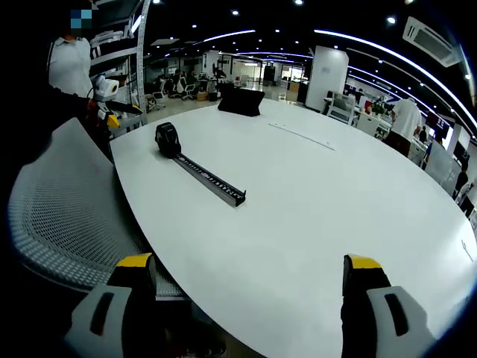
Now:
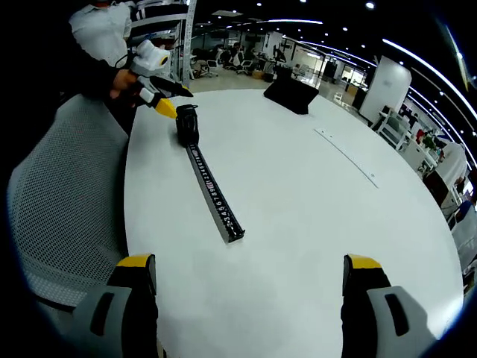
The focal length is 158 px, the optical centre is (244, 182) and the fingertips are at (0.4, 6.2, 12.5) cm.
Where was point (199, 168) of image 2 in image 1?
[190, 167]
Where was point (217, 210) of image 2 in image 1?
[219, 187]
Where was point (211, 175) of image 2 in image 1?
[202, 168]
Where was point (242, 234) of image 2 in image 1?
[244, 196]
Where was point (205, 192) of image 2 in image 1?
[202, 180]
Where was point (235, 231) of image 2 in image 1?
[238, 196]
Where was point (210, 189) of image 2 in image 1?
[206, 176]
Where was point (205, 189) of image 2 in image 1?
[201, 178]
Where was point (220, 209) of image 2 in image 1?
[220, 186]
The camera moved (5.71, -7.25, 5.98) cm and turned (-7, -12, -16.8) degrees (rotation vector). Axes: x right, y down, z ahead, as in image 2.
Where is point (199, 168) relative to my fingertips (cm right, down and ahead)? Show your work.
Same point in image 1: (190, 167)
Lens distortion: small
Corrected for the turn = (190, 167) rotated by (7, 12, 16.8) degrees = (233, 138)
Shift in x = 233 - 199 = 34 px
Pixels from centre = 233 - 244 = -11 px
Depth = (focal length · move right - pixels from centre · move ahead) / shift = (158 · 5.71 - (-11) · 5.98) / 34 = (902.18 - (-65.78)) / 34 = 967.96 / 34 = 28.5 cm
Right of the camera ≈ -8.4 cm
Down from the camera ≈ -2.7 cm
Offset = (right, down, depth) - fingertips = (-8.4, -2.7, 28.5) - (0.4, 6.2, 12.5) = (-8.8, -8.9, 16.0) cm
Is that point where the fingertips would close? no
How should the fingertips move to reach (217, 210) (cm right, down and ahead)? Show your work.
Same point in image 1: (219, 187)
Lens distortion: small
Corrected for the turn = (219, 187) rotated by (7, 12, 16.8) degrees = (254, 165)
Shift in y = 165 - 210 = -45 px
Pixels from centre = 165 - 182 = -17 px
Depth = (focal length · move down - pixels from centre · move ahead) / shift = (158 · (-7.25) - (-17) · 5.98) / (-45) = (-1145.5 - (-101.66)) / (-45) = -1043.84 / (-45) = 23.2 cm
Right of the camera = (x - centre x) · depth / focal length = (217 - 244) · 23.2 / 158 = -4.0 cm
Down from the camera = (y - centre y) · depth / focal length = (210 - 182) · 23.2 / 158 = 4.1 cm
Offset = (right, down, depth) - fingertips = (-4.0, 4.1, 23.2) - (0.4, 6.2, 12.5) = (-4.4, -2.1, 10.7) cm
Is that point where the fingertips would close? no
